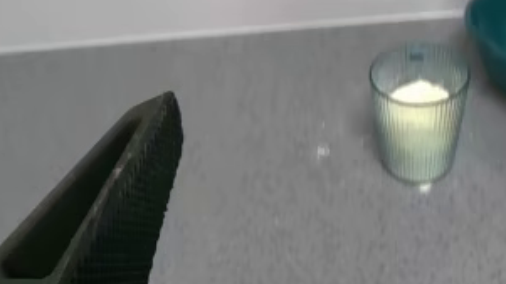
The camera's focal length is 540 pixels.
Would the ribbed pale blue-green cup @ (417, 128) go between two walls 0.2m apart? Format: JSON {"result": true}
Looking at this photo, what's the depth of the ribbed pale blue-green cup @ (417, 128) in m? Format: JSON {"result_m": 0.458}
Along whichever side is longest, how long is the ribbed pale blue-green cup @ (417, 128) in m? Format: JSON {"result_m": 0.128}
